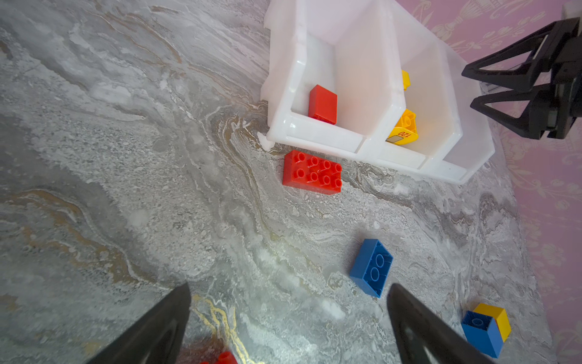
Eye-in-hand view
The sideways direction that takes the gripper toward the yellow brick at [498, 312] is right.
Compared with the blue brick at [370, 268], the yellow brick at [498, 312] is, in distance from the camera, farther.
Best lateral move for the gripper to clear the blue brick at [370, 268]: left.
